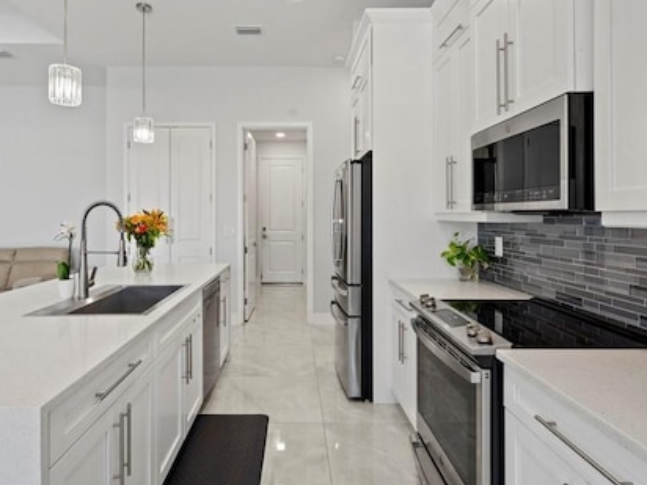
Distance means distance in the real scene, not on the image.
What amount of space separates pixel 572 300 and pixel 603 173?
35.9 inches

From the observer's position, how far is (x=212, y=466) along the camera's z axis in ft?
8.16

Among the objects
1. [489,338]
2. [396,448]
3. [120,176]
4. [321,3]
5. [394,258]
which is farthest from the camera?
[120,176]

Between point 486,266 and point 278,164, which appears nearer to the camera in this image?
point 486,266

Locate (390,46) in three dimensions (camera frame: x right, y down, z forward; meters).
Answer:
(0.43, -1.30, 3.23)

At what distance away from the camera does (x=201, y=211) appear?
578 cm

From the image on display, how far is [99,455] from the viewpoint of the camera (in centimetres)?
139

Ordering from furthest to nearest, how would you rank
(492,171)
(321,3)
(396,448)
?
(321,3) > (396,448) > (492,171)

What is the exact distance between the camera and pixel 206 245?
5.79 meters

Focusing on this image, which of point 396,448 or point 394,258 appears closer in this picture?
point 396,448

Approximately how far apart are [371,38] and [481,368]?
243cm

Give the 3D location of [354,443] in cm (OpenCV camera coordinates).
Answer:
(16, 112, 279)

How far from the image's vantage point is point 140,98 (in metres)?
5.66

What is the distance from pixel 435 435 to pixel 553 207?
1.08 meters

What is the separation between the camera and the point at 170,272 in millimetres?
3604

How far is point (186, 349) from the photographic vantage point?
8.55 feet

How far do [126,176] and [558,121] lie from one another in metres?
5.16

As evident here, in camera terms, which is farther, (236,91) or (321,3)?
(236,91)

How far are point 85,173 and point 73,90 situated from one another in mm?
3779

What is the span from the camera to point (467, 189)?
2635 mm

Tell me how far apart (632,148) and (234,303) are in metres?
4.97

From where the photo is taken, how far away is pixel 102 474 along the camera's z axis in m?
1.41

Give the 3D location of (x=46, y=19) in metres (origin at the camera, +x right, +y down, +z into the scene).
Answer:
(-2.48, -1.99, 4.18)
